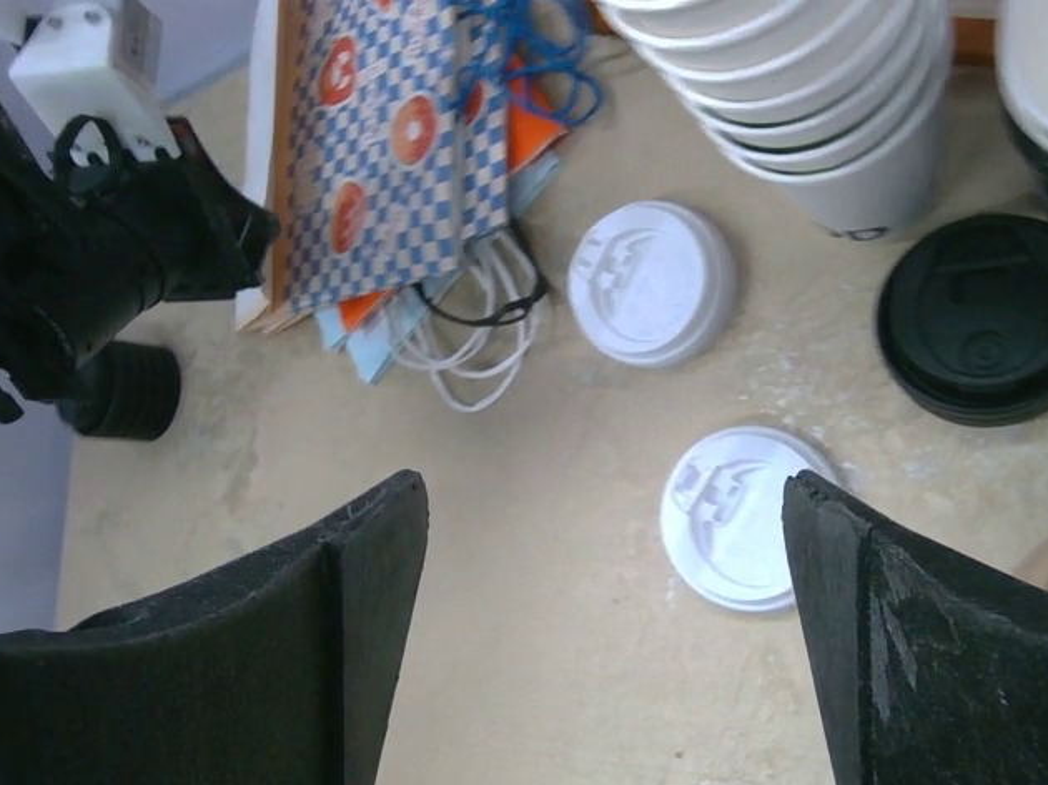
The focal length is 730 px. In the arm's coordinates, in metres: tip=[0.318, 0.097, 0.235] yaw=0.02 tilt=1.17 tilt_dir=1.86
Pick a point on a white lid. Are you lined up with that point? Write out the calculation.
White lid: pixel (724, 494)
Spot straight below the gripper: (860, 524)
Offset right in the image ≈ -0.057 m
Offset up in the image ≈ 0.014 m
Image right, in the arm's axes = (cos(yaw), sin(yaw)) = (cos(0.02), sin(0.02)) = (1.000, 0.020)
Image up, in the arm's axes = (-sin(yaw), cos(yaw)) = (-0.020, 1.000)
Move = offset right × image right + offset up × image up = -0.057 × (1.000, 0.020) + 0.014 × (-0.020, 1.000) = (-0.057, 0.013) m
Goal = tip + move = (0.318, 0.097) + (-0.057, 0.013) = (0.261, 0.110) m
Length of the move = √((-0.057)² + 0.013²) = 0.058 m
Lined up (within 0.02 m)? 0.058 ≥ 0.02, so no
